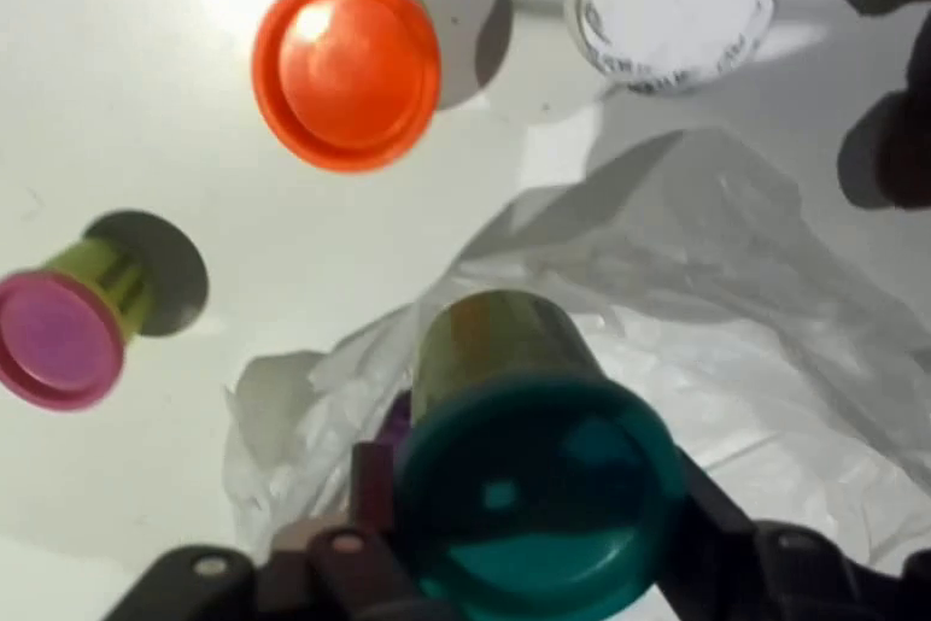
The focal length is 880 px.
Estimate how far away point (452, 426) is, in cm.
14.1
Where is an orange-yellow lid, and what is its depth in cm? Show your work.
Location: (346, 52)
Opposite edges: (252, 70), (439, 70)
Size in pixels = 439 − 252 = 187 px
Physical size ≈ 4.9 cm
Distance from the camera = focal length × physical size / size in pixels = 880 × 4.9 / 187 = 23.1 cm
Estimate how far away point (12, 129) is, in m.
0.317
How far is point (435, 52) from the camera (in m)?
0.228
